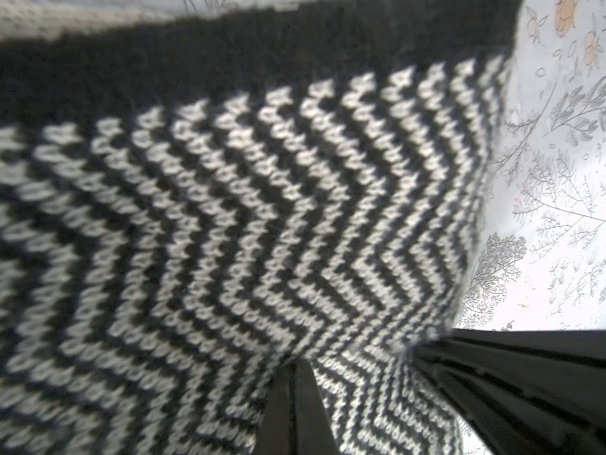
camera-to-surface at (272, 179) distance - 7 cm
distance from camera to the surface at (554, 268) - 20 cm
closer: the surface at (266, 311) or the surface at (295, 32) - the surface at (295, 32)
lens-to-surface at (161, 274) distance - 7 cm
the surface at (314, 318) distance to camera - 9 cm
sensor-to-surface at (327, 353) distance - 10 cm
